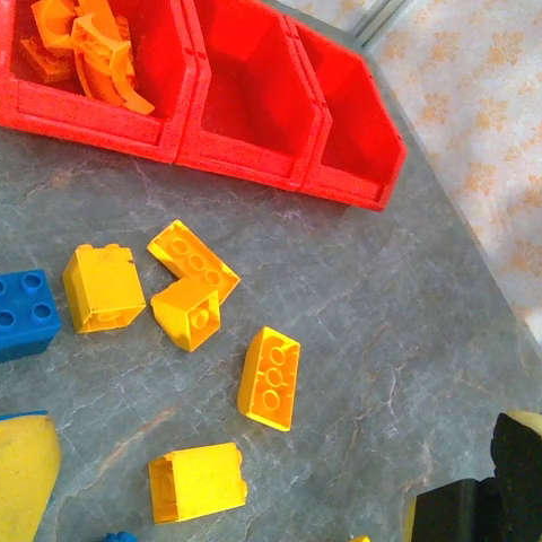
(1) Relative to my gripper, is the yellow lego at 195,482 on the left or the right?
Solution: left
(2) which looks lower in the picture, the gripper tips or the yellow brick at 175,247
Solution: the gripper tips
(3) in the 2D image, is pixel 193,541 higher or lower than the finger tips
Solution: lower
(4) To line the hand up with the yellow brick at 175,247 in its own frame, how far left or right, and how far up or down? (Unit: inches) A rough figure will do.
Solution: 3 inches to the left, 2 inches down
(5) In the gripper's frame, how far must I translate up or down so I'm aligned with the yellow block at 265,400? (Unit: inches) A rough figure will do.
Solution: 5 inches down
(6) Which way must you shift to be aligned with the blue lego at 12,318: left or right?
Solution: left
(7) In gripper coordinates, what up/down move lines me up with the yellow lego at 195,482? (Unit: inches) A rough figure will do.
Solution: 5 inches down
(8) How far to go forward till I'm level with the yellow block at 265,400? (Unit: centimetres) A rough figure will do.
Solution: approx. 15 centimetres
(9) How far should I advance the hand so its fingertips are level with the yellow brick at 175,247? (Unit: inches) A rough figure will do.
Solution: approx. 9 inches
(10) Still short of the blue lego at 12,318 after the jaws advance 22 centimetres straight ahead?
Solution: no
